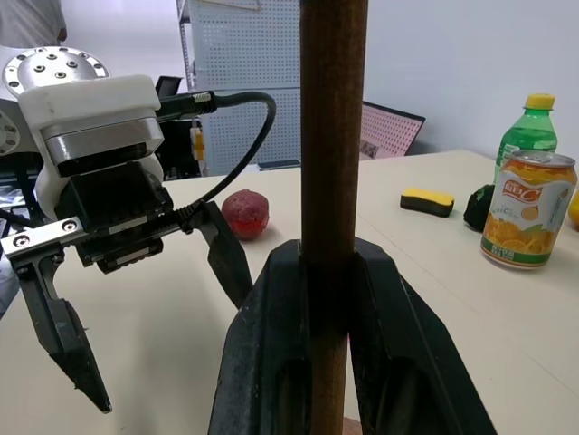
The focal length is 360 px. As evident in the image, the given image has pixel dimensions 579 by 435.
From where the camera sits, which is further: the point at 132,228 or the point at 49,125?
the point at 132,228

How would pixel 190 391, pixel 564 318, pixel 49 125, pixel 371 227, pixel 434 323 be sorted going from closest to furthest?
pixel 434 323, pixel 49 125, pixel 190 391, pixel 564 318, pixel 371 227

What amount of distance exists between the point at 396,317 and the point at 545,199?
34.8 cm

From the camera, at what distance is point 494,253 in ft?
1.218

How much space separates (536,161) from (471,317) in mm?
161

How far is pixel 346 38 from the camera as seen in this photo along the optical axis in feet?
0.211

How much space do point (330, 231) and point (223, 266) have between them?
128 millimetres

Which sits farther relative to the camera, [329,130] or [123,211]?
[123,211]

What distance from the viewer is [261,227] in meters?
0.428

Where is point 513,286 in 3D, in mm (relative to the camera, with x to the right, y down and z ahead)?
(218, 67, 344)

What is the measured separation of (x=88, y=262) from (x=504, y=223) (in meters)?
0.366

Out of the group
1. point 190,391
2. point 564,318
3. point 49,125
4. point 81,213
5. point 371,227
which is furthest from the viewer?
point 371,227

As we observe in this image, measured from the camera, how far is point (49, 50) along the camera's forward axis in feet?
0.655

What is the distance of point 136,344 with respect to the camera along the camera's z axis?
10.78 inches

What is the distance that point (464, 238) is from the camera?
16.94 inches

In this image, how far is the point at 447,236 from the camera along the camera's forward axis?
0.438 metres

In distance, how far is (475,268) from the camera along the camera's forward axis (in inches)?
14.67

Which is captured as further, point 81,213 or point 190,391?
point 190,391

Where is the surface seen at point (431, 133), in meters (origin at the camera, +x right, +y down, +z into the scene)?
(0.371, -0.217, 0.928)

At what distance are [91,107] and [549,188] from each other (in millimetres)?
371

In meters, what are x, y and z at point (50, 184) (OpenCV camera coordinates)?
(-0.121, -0.017, 0.179)

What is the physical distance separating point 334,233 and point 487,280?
0.340 m

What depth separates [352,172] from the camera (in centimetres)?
7.4
